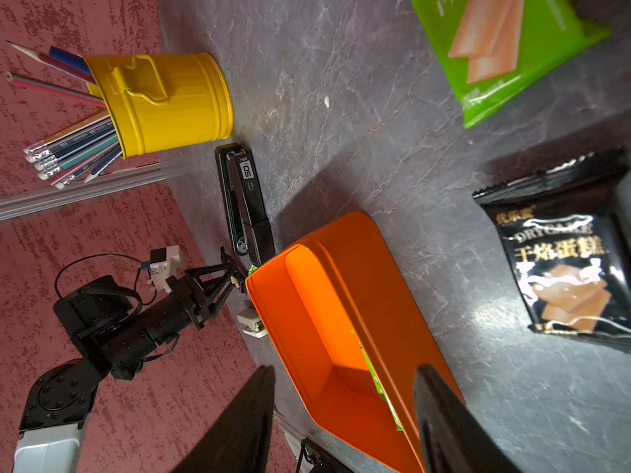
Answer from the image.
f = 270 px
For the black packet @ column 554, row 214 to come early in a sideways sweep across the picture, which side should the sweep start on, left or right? right
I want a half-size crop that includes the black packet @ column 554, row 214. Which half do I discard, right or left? left
